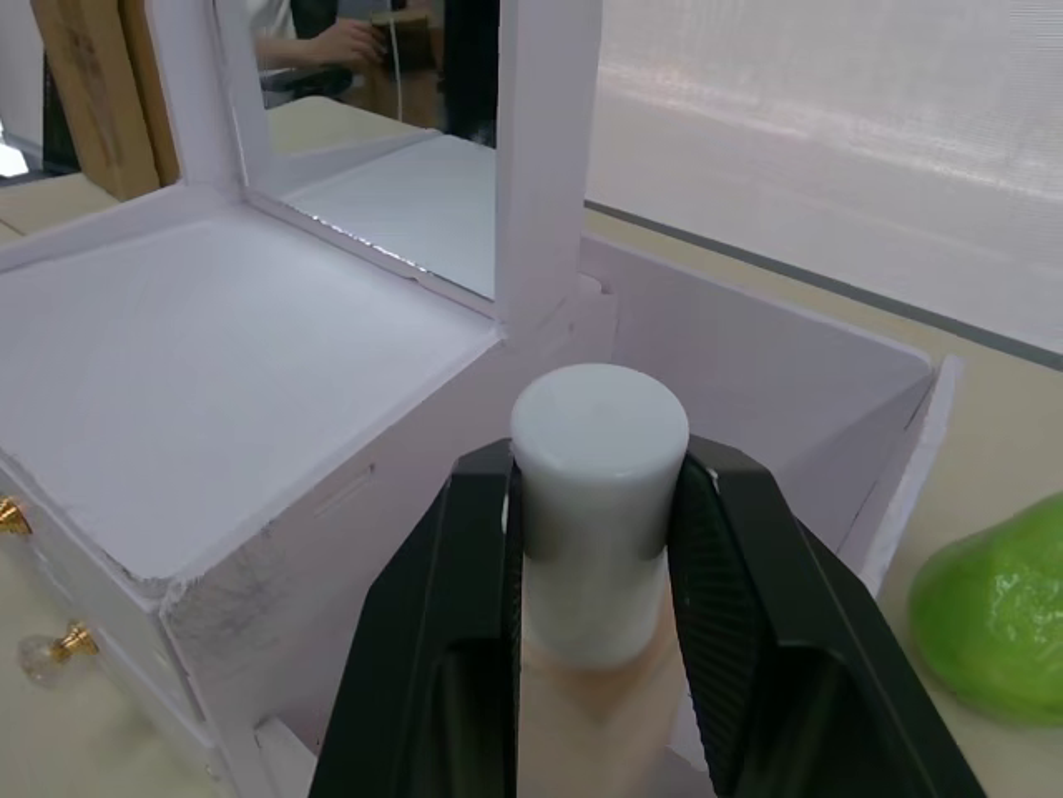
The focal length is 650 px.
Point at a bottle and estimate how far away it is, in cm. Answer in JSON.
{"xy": [598, 499], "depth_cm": 8.2}
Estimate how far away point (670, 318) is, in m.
0.227
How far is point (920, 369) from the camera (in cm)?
19.0
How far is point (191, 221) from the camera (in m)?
0.256
